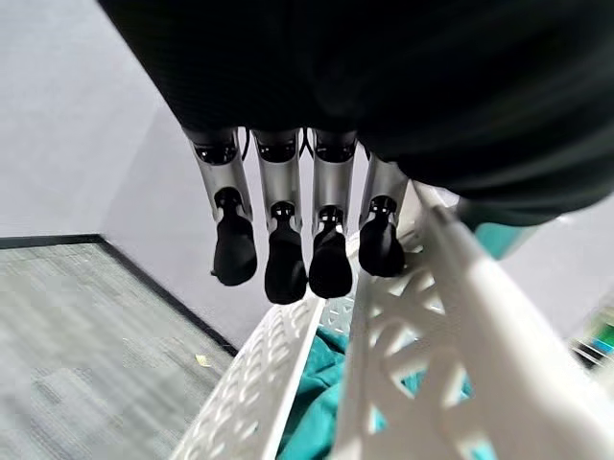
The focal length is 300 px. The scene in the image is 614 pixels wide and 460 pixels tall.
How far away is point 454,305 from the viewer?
0.217 feet

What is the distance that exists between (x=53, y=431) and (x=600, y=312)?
1557 mm

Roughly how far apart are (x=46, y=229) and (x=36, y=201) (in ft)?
0.436

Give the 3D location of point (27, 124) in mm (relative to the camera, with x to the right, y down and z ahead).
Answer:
(-802, -354, 832)

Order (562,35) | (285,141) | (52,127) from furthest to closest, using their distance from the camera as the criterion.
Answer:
(52,127), (285,141), (562,35)

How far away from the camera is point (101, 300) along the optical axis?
1.049 m

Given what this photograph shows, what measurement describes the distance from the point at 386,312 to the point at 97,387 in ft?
3.302

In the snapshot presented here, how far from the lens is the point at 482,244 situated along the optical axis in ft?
0.278

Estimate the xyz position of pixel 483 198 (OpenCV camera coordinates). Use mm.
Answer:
(37, -11, 64)

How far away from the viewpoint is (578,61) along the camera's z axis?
0.131ft

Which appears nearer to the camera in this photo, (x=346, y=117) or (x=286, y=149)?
(x=346, y=117)

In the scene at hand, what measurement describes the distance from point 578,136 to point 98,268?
1.411m

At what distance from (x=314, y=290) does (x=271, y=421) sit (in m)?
0.043

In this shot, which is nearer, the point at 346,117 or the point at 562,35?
the point at 562,35

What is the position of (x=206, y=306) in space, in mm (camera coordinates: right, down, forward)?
(-428, 233, 1211)

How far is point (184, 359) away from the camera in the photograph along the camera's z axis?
3.448 ft

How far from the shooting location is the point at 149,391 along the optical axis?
88.5 centimetres

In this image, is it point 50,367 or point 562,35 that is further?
point 50,367

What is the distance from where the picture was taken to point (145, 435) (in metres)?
0.781

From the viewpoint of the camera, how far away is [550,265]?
967 mm

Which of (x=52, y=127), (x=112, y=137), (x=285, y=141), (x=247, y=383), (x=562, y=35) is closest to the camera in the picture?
(x=562, y=35)

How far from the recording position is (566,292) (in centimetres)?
96.6

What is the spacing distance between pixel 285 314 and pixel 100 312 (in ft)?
3.662
